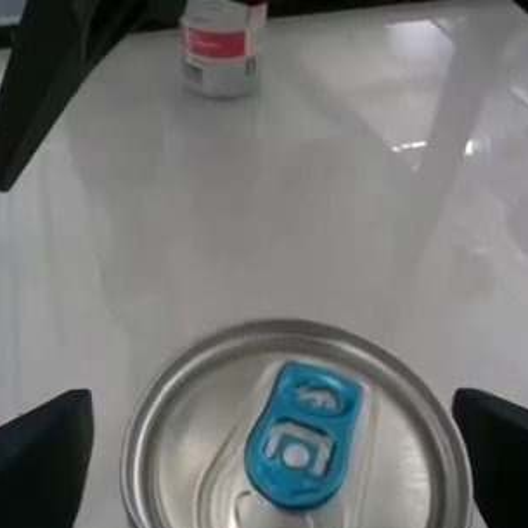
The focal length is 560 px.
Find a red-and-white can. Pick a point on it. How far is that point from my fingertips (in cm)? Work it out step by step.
Where the fingertips would meet: at (274, 415), depth ≈ 11.0 cm
Red-and-white can: at (225, 61), depth ≈ 36.2 cm
Forward = object depth - fingertip depth = 36.2 - 11.0 = 25.2 cm
Right of the fingertips ≈ -0.8 cm
Down from the fingertips ≈ -18.5 cm
Total distance = sqrt(forward^2 + right^2 + down^2) = sqrt(25.2^2 + (-0.8)^2 + (-18.5)^2) = 31.3 cm
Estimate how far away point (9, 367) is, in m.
0.256
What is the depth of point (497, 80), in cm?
40.3
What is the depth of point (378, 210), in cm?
31.8
